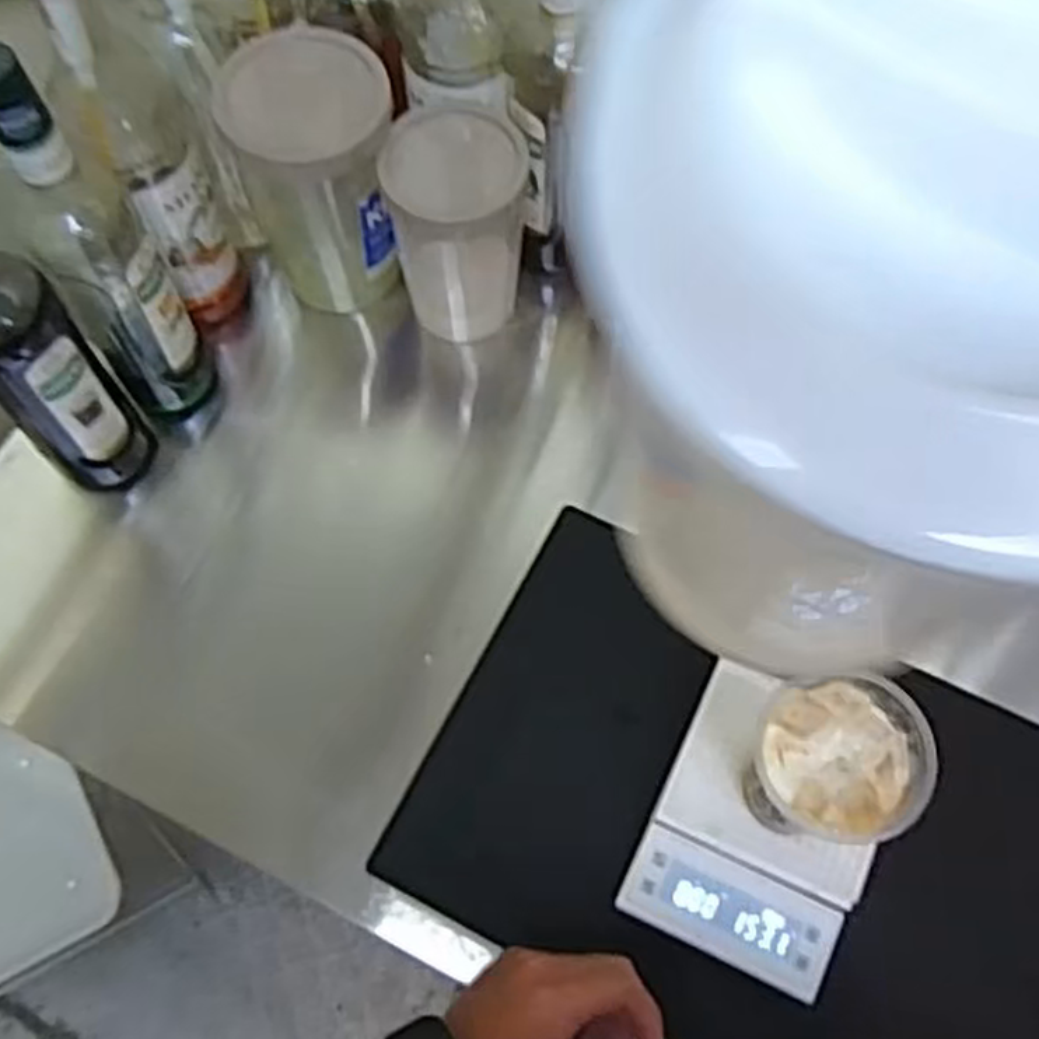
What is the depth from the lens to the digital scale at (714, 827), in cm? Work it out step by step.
Opposite edges: (771, 679), (660, 932)
Physical size across the line of sight ≈ 17.9 cm
Apparent size = √((771 - 660)² + (932 - 679)²) = 276 px
Focal length ≈ 1040 px
Distance from the camera = focal length × physical size / apparent size = 1040 × 17.9 / 276 = 67.4 cm
